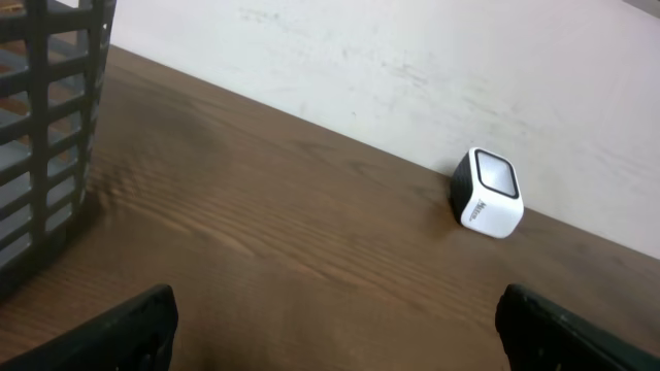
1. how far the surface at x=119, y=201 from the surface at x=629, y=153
0.78 m
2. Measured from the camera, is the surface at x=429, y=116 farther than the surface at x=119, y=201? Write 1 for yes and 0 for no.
1
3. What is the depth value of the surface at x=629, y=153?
0.59 m
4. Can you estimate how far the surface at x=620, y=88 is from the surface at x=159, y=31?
0.76 m
